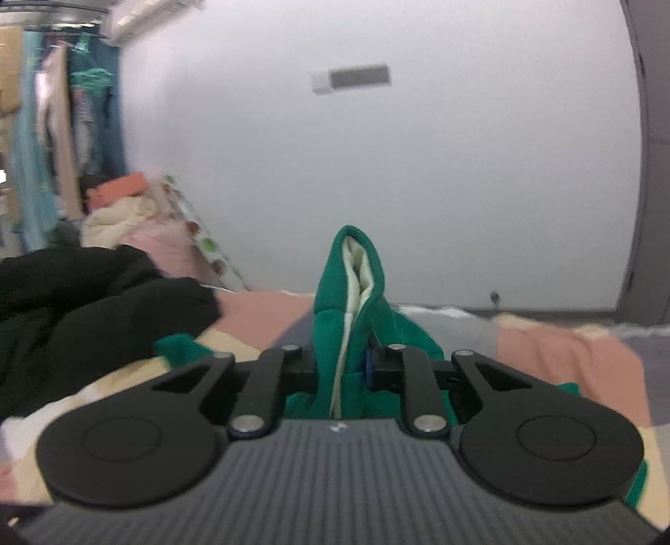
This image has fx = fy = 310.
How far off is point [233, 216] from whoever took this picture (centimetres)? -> roughly 175.4 cm
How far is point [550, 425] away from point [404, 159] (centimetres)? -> roughly 141.1 cm
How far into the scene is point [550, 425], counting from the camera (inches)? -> roughly 1.9 in
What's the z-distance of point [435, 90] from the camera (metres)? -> roughly 1.166 m
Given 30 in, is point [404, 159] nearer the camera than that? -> no
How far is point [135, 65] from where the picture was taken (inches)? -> roughly 59.7 in
